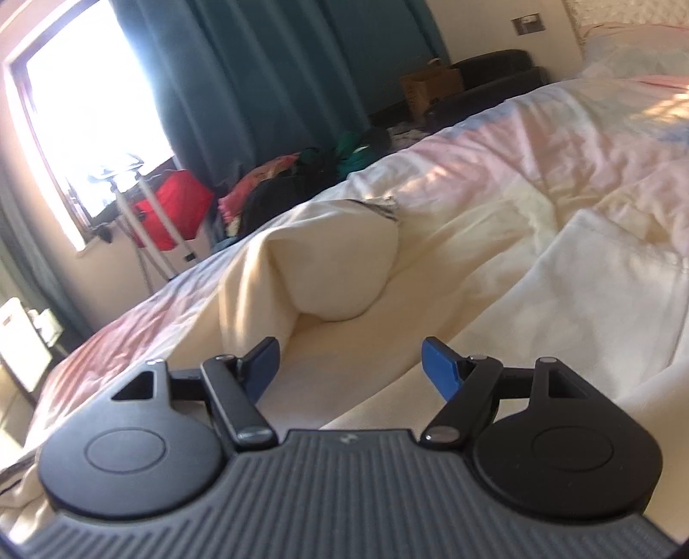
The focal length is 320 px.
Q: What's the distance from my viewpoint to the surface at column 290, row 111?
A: Along the camera's viewing axis, the surface at column 290, row 111 is 1.41 m out.
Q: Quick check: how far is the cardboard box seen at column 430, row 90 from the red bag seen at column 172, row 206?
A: A string stretched from the cardboard box seen at column 430, row 90 to the red bag seen at column 172, row 206 would measure 1.26 m.
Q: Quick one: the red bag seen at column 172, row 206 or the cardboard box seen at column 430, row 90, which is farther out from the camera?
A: Measured from the camera, the farther of the cardboard box seen at column 430, row 90 and the red bag seen at column 172, row 206 is the cardboard box.
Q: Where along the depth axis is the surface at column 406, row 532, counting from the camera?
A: From where the picture was taken, the surface at column 406, row 532 is about 0.03 m away.
